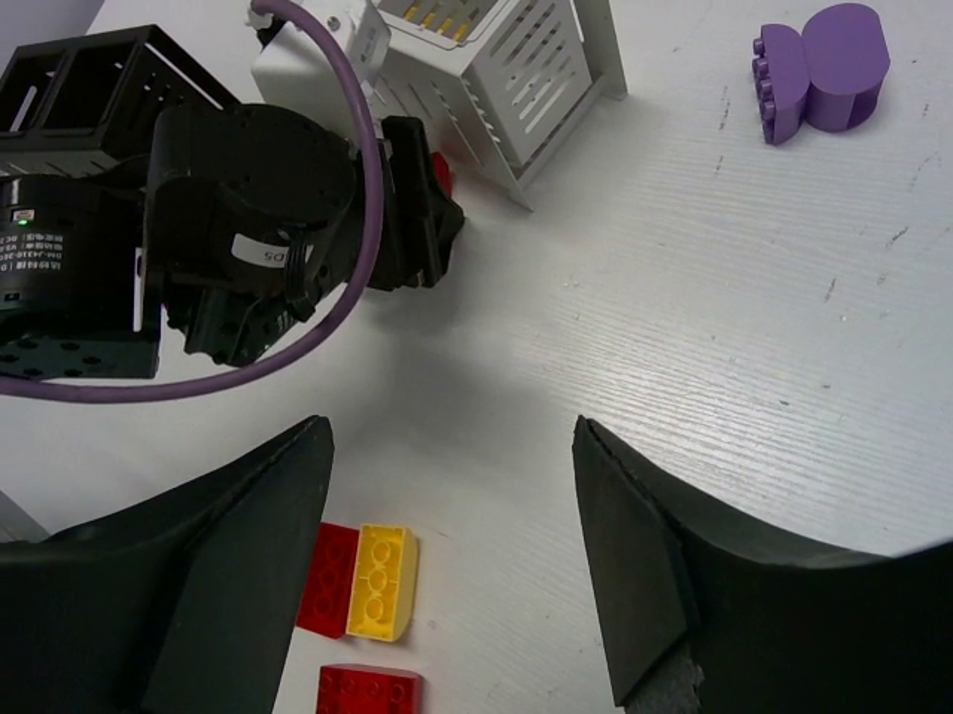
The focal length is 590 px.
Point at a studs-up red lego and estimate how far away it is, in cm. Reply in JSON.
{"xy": [322, 610], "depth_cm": 35.5}
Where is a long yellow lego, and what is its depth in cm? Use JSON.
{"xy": [384, 568], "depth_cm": 34.6}
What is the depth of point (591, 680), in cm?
30.4
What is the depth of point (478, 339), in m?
0.392
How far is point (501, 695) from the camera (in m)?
0.319
